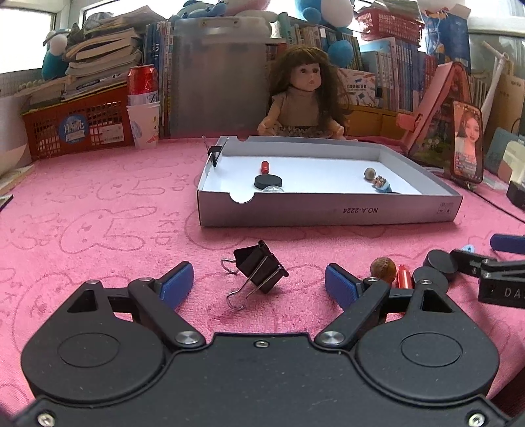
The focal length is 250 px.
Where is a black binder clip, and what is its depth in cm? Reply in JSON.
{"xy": [259, 268], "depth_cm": 14.2}
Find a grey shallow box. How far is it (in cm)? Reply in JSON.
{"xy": [328, 210], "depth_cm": 21.7}
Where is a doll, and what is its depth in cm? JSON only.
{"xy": [305, 95], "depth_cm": 48.2}
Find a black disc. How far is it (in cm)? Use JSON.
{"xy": [268, 181], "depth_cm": 29.6}
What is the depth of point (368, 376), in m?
0.042
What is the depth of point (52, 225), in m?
0.206
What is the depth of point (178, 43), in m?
0.470
